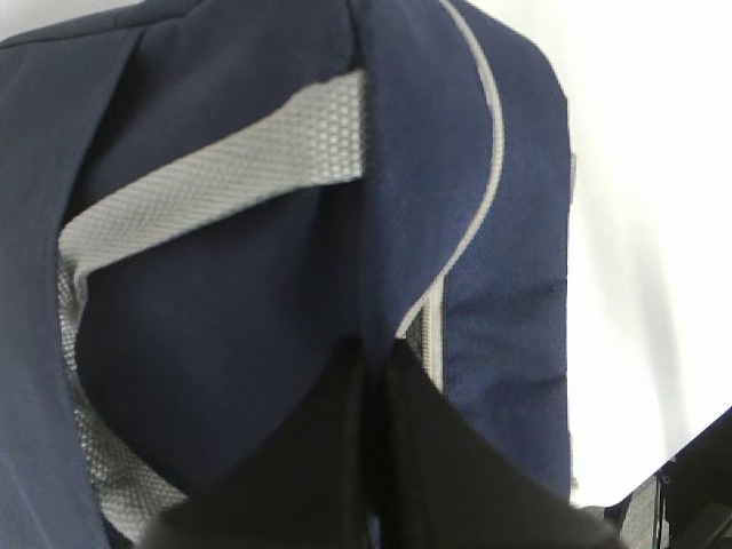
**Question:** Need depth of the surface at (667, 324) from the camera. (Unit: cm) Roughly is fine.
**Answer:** 54 centimeters

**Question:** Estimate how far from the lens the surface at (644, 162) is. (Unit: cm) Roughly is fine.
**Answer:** 51 centimeters

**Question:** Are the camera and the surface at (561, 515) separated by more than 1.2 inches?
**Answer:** Yes

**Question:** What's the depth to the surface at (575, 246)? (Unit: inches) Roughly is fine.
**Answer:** 19 inches

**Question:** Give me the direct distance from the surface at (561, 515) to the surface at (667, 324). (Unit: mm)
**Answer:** 547 millimeters

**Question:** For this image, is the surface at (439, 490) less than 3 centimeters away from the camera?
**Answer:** No

